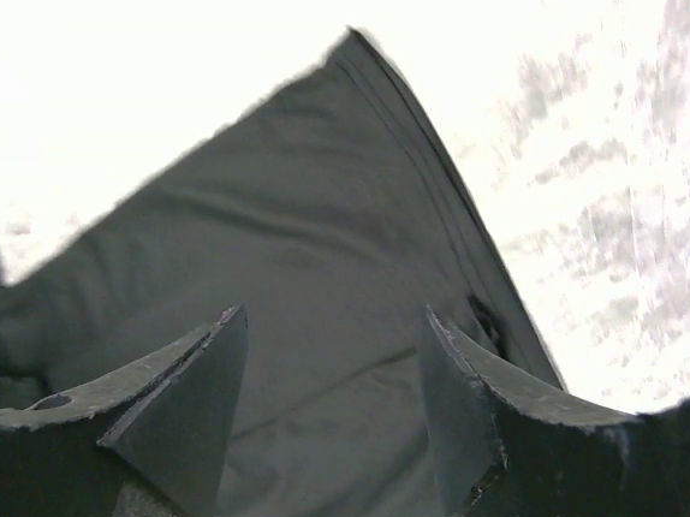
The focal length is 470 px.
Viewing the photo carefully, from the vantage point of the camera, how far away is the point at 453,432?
0.317ft

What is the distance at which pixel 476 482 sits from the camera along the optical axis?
0.079m

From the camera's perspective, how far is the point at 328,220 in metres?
0.284

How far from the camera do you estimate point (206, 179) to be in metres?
0.312

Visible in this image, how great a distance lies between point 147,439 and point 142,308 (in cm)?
29.5

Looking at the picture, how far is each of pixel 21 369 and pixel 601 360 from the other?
0.447m

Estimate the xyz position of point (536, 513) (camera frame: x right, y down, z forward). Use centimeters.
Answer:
(2.5, 3.3, 6.0)

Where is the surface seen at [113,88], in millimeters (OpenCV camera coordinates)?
(-163, -120, 332)

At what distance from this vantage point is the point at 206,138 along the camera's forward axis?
1.012ft

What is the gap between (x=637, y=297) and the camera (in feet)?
0.749

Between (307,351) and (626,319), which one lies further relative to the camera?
(307,351)

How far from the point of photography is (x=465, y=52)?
24.3cm

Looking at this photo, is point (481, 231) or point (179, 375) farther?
point (481, 231)

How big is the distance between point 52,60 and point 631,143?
0.388m

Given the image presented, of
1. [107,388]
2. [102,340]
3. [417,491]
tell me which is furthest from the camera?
[102,340]

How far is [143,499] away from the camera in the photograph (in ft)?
0.250

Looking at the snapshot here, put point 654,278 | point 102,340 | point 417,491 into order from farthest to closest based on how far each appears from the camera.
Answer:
point 102,340, point 417,491, point 654,278

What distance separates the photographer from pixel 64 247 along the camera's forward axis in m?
0.371

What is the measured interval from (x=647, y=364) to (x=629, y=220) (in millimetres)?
72

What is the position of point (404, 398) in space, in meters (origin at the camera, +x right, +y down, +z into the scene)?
(0.035, 0.083, 0.281)

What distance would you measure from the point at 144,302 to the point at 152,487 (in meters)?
0.291

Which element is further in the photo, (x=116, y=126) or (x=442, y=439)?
(x=116, y=126)

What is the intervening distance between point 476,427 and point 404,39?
228mm
